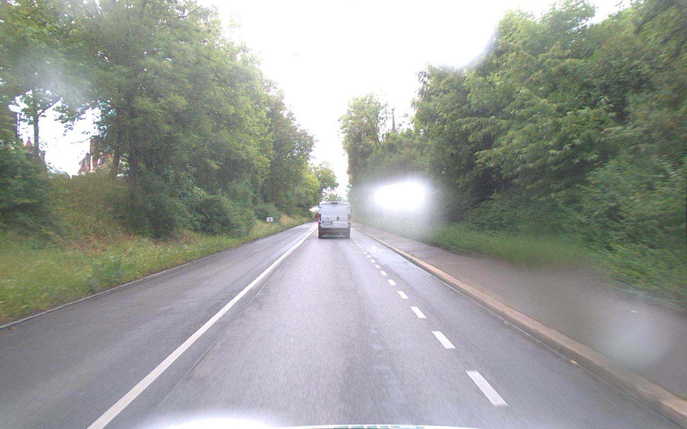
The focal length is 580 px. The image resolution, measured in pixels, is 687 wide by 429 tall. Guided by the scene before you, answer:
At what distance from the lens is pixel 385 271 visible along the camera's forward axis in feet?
49.9

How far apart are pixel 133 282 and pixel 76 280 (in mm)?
2394

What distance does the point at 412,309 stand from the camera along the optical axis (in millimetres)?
9285

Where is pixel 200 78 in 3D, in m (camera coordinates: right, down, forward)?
(-5.51, -4.71, 21.51)

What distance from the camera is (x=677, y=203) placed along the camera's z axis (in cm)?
856

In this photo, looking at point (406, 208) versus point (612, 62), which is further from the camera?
point (406, 208)

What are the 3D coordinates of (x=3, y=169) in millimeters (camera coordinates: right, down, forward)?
(-8995, -1026, 15049)

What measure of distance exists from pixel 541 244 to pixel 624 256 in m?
3.66

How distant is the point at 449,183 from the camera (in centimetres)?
2481

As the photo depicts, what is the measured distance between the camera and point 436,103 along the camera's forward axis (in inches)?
873

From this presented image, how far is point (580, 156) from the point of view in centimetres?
1201

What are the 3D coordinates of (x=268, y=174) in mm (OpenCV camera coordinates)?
(-9988, -4352, 71967)

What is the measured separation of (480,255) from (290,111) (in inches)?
2467

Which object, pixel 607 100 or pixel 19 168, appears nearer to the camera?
pixel 607 100

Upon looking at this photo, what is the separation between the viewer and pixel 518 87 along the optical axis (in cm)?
1567

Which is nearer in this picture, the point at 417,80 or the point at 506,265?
the point at 506,265

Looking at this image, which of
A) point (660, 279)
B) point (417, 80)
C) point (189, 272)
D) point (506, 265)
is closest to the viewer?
point (660, 279)

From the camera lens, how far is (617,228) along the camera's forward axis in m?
10.8

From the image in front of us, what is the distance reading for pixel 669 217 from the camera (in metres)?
8.91

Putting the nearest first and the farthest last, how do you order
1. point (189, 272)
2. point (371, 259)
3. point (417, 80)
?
point (189, 272) < point (371, 259) < point (417, 80)

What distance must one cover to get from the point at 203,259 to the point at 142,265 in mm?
6249

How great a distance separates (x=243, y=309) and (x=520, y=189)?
39.3ft

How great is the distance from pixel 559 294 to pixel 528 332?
2191 mm
